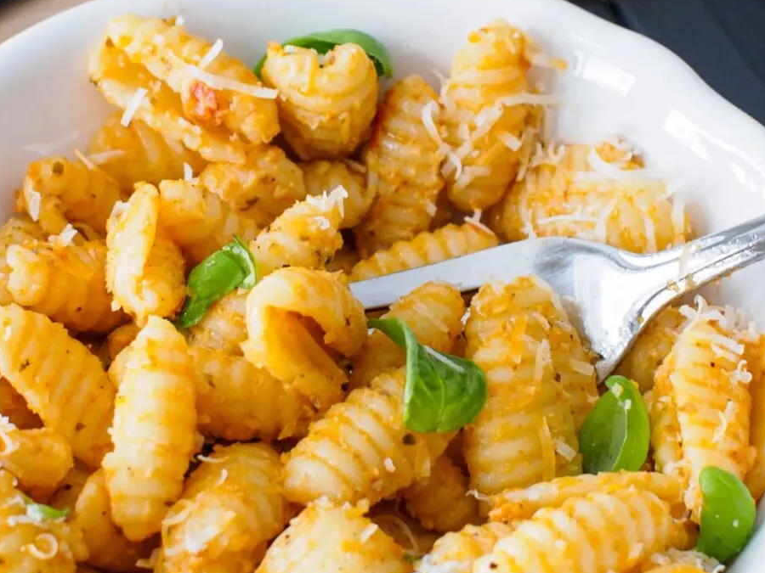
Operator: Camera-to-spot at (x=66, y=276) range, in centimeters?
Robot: 36.6
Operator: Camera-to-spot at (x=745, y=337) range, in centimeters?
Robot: 37.2
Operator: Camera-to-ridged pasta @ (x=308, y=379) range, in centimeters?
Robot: 35.6
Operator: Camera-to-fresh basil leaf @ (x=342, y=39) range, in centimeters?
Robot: 39.3
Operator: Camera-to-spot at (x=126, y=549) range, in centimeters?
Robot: 35.4
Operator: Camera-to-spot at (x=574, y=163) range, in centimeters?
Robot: 39.4
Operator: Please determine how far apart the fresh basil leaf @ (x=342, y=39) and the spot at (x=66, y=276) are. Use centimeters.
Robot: 5.9
